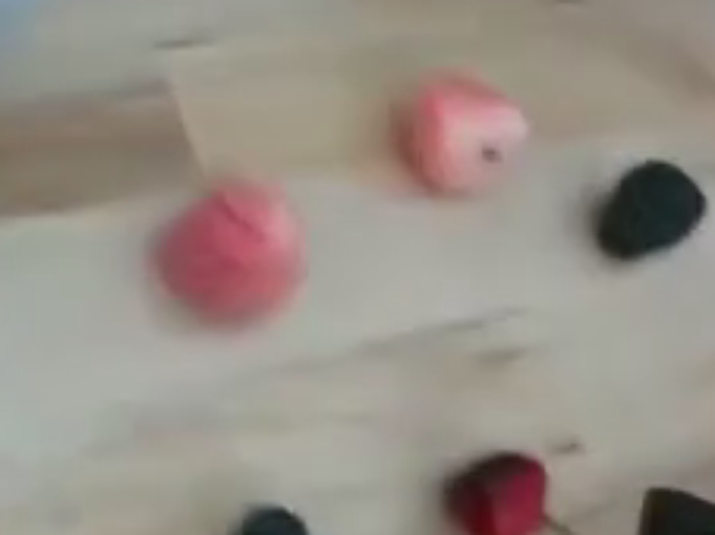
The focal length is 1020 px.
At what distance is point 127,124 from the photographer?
24.2 cm

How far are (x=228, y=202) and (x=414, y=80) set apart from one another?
0.301ft

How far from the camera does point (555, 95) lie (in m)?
0.323

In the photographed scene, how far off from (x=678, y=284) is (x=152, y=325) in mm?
168

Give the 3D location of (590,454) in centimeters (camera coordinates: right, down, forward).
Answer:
(6.0, 5.0, 28.1)

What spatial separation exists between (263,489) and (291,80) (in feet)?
0.357

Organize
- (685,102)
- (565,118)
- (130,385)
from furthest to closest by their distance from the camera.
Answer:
(685,102) → (565,118) → (130,385)

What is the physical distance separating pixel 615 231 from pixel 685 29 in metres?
0.099

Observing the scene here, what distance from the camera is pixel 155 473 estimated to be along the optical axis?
0.215 metres

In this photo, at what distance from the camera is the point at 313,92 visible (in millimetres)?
275

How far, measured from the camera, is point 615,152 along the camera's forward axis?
328 millimetres

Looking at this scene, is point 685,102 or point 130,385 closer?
point 130,385

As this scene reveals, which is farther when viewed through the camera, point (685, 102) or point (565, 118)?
point (685, 102)

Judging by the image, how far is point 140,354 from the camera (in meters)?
0.223

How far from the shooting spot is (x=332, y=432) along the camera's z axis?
242 millimetres

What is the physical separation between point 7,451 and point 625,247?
185mm

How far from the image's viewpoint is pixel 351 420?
24.5 cm

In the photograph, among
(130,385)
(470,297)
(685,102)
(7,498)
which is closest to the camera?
(7,498)

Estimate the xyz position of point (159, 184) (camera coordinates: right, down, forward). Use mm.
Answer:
(-47, -20, 241)

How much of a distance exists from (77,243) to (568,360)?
13.9cm

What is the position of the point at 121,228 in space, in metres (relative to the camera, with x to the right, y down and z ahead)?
(-0.055, -0.009, 0.231)

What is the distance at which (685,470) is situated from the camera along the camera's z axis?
296 millimetres
